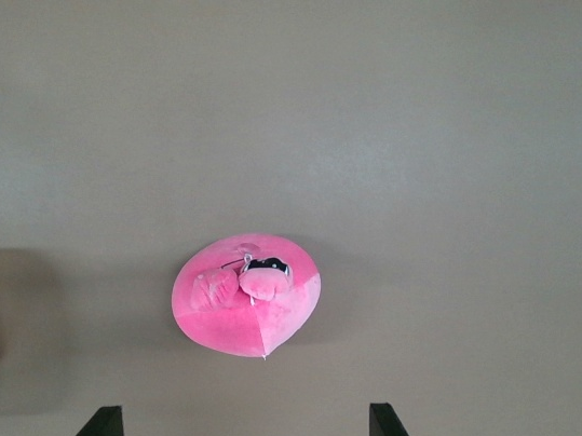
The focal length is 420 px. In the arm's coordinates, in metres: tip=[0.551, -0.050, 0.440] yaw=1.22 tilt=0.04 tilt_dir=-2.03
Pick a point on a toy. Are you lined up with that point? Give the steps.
Toy: pixel (247, 294)
Going straight down, the gripper lands at: (272, 289)
Error right in the picture ≈ -0.027 m
Error up in the picture ≈ -0.008 m
Picture right, in the arm's axes = (cos(yaw), sin(yaw)) = (cos(1.22), sin(1.22)) = (0.344, 0.939)
Picture up, in the arm's axes = (-sin(yaw), cos(yaw)) = (-0.939, 0.344)
Move = error right × picture right + error up × picture up = -0.027 × (0.344, 0.939) + (-0.008) × (-0.939, 0.344) = (-0.002, -0.028) m
Goal = tip + move = (0.551, -0.050) + (-0.002, -0.028) = (0.549, -0.078) m
Distance to move = √((-0.002)² + (-0.028)²) = 0.028 m
Lined up (within 0.02 m)? 0.028 ≥ 0.02, so no
